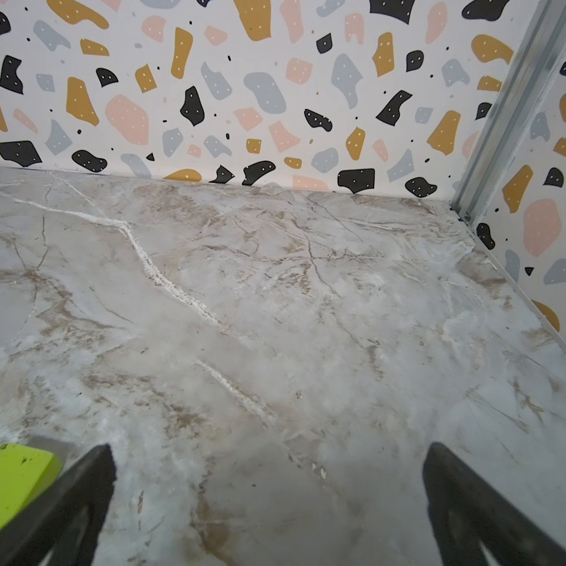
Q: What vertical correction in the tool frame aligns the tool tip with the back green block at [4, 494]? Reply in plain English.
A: The up/down move of the end effector in its own frame that lines it up with the back green block at [4, 494] is 66 mm down.
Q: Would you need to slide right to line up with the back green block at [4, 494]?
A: no
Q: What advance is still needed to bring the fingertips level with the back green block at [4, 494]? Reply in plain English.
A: Along the gripper's pointing direction, the back green block at [4, 494] lies ahead of the fingertips by 30 mm.
